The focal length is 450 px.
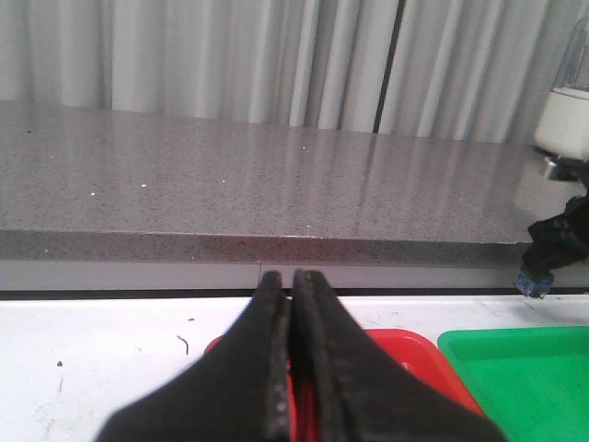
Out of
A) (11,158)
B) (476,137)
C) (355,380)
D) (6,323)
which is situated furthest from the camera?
(476,137)

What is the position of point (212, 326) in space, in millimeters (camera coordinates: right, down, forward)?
(-102, 153, 552)

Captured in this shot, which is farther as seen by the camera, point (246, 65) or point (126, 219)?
point (246, 65)

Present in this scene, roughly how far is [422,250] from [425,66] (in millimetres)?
768

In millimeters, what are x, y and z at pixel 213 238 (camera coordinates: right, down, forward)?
(-105, 48, 574)

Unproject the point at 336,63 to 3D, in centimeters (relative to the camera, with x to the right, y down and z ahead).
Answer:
(10.8, -35.9, 119.1)

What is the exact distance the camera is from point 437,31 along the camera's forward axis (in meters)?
1.21

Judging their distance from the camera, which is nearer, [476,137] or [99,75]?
[99,75]

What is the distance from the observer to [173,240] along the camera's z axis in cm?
56.6

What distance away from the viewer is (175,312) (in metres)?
0.57

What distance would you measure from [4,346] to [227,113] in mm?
835

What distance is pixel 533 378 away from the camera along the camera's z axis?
1.741ft

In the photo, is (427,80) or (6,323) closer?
(6,323)

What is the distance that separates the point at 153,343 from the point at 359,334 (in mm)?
479

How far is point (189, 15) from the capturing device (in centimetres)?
108.9

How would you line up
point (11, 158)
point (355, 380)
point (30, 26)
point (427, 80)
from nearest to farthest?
point (355, 380) → point (11, 158) → point (30, 26) → point (427, 80)

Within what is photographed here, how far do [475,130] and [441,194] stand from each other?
2.071 ft

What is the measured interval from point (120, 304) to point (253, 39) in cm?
77.9

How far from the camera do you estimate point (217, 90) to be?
1167 mm

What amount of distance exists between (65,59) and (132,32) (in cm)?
16.5

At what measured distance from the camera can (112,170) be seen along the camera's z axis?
2.414 ft

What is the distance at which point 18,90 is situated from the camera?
108.2 cm

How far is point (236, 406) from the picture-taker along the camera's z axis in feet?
0.20
